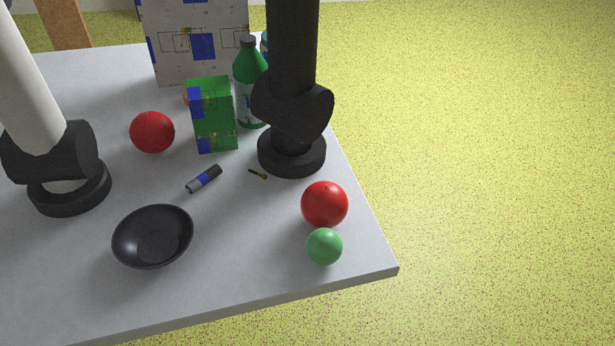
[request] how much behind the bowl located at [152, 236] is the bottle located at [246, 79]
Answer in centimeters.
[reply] 11.1 cm.
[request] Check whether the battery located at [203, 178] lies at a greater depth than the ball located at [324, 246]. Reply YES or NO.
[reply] YES.
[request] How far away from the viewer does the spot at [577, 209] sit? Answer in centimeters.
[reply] 169.8 cm.
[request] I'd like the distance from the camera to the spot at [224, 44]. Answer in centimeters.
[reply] 89.3 cm.
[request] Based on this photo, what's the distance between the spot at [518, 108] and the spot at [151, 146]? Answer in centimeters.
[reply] 202.6 cm.
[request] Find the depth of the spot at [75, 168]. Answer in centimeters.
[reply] 61.9 cm.
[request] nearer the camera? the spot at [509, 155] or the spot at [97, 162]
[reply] The spot at [97, 162].
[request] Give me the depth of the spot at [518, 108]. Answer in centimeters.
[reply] 217.5 cm.
